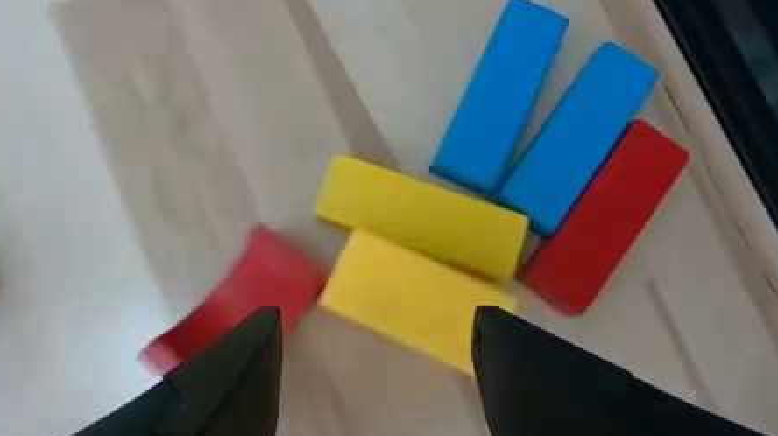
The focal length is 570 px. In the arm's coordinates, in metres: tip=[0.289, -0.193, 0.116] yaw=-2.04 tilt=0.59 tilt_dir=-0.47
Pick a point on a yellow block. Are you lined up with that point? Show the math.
Yellow block: at (409, 295)
Where the gripper would land: (351, 354)
Offset right in the picture ≈ 0.017 m
Offset up in the picture ≈ 0.018 m
Picture right, in the arm's axes = (cos(yaw), sin(yaw)) = (cos(-2.04), sin(-2.04)) = (-0.452, -0.892)
Picture up, in the arm's axes = (-sin(yaw), cos(yaw)) = (0.892, -0.452)
Move = offset right * picture right + offset up * picture up = 0.017 * (-0.452, -0.892) + 0.018 * (0.892, -0.452) = (0.008, -0.023) m
Target = tip + move = (0.289, -0.193) + (0.008, -0.023) = (0.297, -0.216) m
Distance to move = sqrt(0.008^2 + (-0.023)^2) = 0.024 m
Lined up (within 0.02 m)? 0.024 >= 0.02, so no
